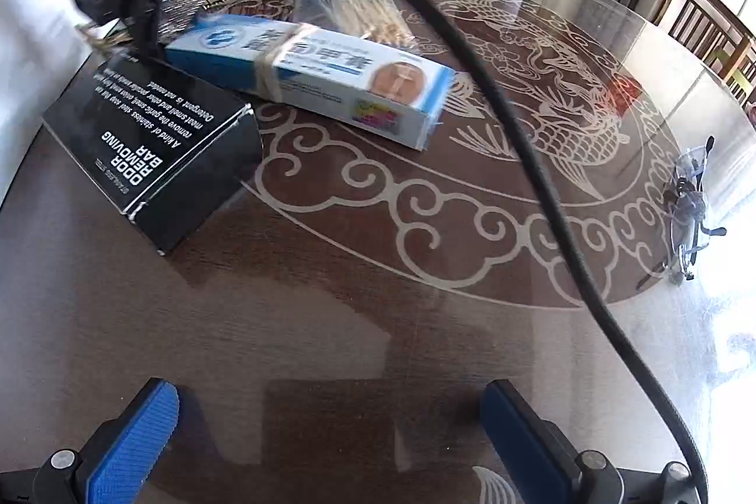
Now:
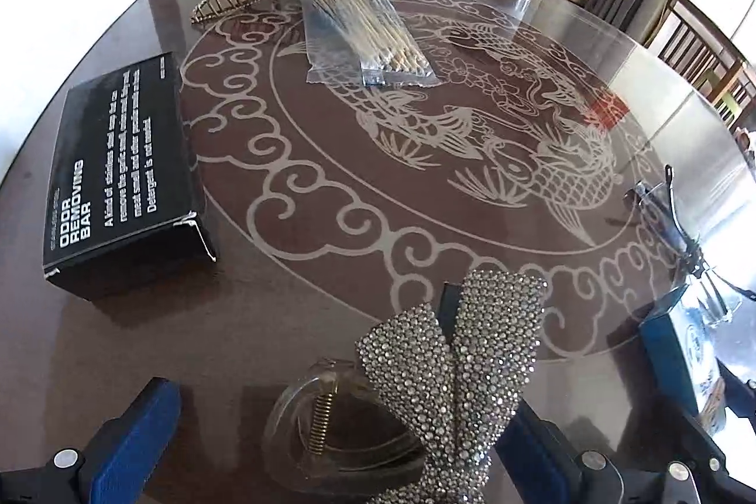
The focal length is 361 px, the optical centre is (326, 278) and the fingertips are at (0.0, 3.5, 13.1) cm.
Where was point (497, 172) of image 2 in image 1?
[499, 130]
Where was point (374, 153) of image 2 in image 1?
[376, 114]
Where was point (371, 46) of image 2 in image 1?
[355, 22]
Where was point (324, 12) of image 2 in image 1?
out of view
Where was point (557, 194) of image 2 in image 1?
[561, 150]
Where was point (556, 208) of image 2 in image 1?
[561, 163]
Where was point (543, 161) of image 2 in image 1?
[546, 120]
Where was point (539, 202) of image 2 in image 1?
[543, 157]
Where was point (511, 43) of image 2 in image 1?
[510, 15]
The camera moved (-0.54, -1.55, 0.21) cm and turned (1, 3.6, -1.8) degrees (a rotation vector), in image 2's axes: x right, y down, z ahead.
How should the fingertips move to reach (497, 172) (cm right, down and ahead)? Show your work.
Same point in image 1: (499, 130)
Lens distortion: too large to triangulate
Depth by eye ≈ 14.7 cm
Right of the camera ≈ 7.8 cm
Down from the camera ≈ -4.8 cm
Offset = (right, down, depth) − fingertips = (7.8, -4.8, 14.7) − (0.0, 3.5, 13.1) = (7.8, -8.3, 1.6) cm
Is that point where the fingertips would close? no
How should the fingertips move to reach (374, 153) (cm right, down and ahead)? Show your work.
Same point in image 1: (376, 114)
Lens distortion: too large to triangulate
Depth by eye ≈ 14.4 cm
Right of the camera ≈ 2.0 cm
Down from the camera ≈ -5.3 cm
Offset = (right, down, depth) − fingertips = (2.0, -5.3, 14.4) − (0.0, 3.5, 13.1) = (2.0, -8.8, 1.3) cm
Is that point where the fingertips would close? no
